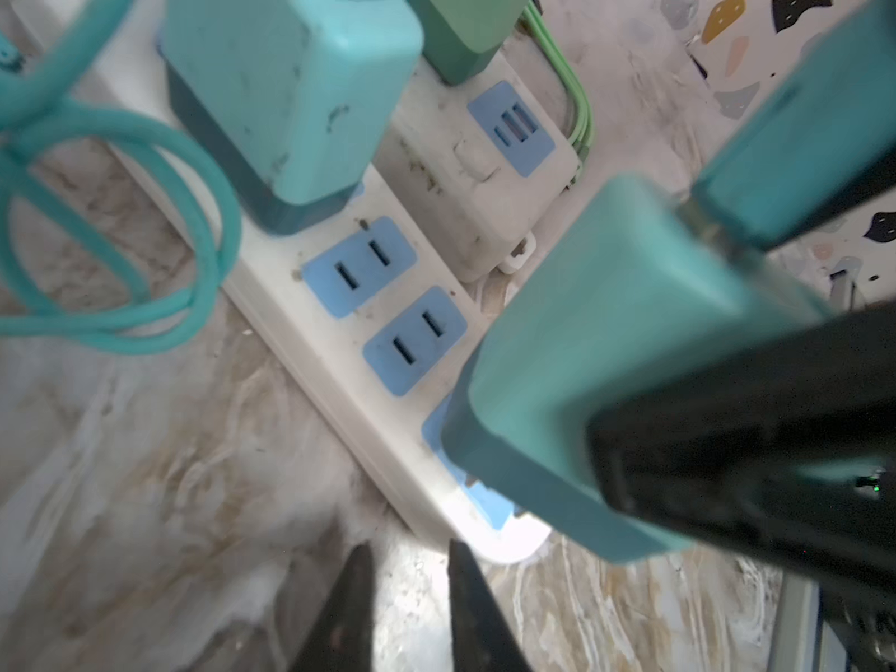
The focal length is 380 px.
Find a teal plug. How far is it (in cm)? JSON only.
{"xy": [287, 75], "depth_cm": 6.2}
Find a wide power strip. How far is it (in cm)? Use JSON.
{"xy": [347, 292], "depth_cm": 9.8}
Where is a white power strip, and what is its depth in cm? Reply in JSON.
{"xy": [477, 162], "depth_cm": 13.2}
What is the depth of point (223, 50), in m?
0.067
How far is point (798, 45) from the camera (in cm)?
39.1
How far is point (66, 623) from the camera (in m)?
0.077
